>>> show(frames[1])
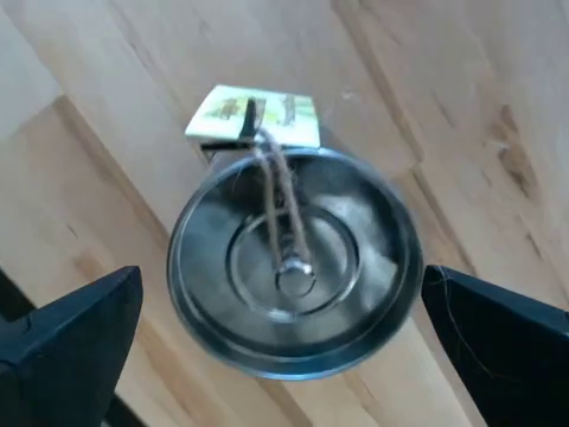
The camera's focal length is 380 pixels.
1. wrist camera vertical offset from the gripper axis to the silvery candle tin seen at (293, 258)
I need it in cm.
up: 0.5 centimeters
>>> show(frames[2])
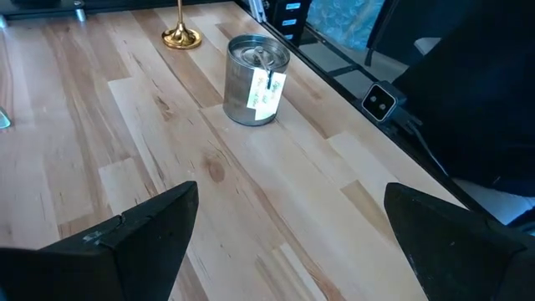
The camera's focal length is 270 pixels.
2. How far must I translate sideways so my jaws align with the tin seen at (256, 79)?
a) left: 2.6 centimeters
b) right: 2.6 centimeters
a
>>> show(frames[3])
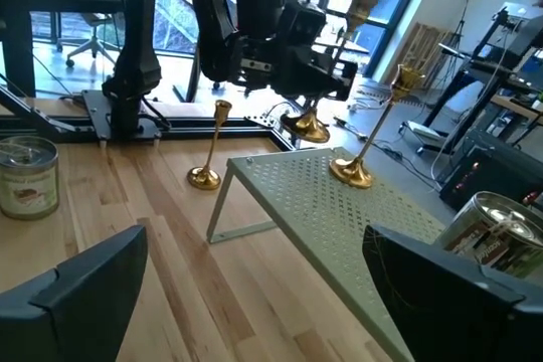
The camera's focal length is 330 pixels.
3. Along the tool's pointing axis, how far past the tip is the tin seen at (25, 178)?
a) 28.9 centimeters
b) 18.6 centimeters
a
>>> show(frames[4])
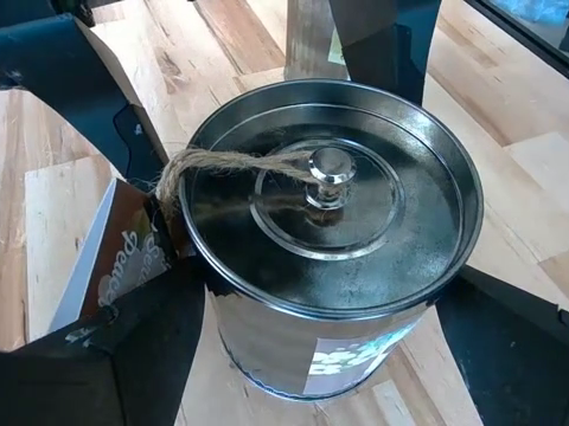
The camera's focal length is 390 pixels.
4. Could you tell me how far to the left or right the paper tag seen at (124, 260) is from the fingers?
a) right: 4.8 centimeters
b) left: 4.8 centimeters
b
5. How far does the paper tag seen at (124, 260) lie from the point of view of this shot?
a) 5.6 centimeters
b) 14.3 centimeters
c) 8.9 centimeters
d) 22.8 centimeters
c
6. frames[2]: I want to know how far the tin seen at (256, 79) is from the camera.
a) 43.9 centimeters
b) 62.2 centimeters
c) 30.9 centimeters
c
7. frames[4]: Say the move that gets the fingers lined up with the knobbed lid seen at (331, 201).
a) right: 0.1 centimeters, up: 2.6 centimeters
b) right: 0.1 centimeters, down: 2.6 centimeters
a
